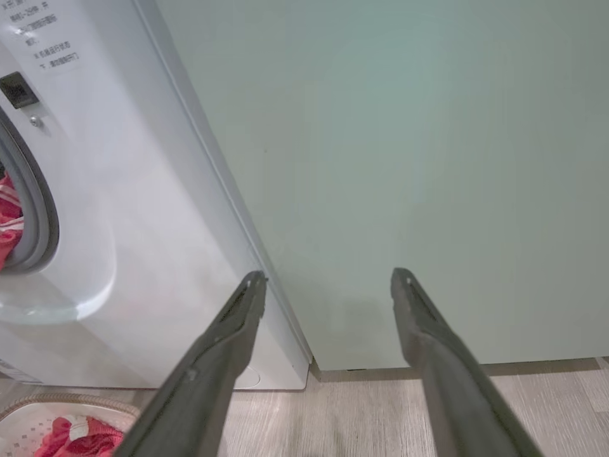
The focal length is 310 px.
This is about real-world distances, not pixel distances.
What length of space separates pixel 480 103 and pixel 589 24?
0.065 m

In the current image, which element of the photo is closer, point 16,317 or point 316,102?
point 316,102

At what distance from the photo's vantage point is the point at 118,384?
557 millimetres

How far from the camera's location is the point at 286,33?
0.169 m

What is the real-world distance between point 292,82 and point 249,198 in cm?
9.5

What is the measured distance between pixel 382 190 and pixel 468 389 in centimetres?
18.1

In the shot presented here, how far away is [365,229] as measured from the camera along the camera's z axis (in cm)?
25.5

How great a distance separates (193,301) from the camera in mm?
342

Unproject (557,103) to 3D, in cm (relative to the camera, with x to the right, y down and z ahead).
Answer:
(15.5, -7.7, 17.4)

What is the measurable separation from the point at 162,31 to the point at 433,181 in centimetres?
19.7

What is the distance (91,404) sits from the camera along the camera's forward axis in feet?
1.358

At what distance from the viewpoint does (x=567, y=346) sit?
34.3 cm

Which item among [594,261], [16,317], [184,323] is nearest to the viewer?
[594,261]

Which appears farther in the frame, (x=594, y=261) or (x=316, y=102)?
(x=594, y=261)

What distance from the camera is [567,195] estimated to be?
0.213 metres

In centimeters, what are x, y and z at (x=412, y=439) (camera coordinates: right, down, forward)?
(15.1, 29.6, 41.5)

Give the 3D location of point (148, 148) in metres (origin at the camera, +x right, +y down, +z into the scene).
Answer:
(-0.109, -0.056, 0.222)

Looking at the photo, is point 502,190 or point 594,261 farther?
point 594,261

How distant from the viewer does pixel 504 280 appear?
27.9 centimetres

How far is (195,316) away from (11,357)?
43.3 centimetres

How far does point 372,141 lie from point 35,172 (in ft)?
0.965

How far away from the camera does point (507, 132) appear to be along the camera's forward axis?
189mm

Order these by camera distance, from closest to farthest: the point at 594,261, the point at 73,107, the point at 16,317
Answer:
the point at 73,107 → the point at 594,261 → the point at 16,317
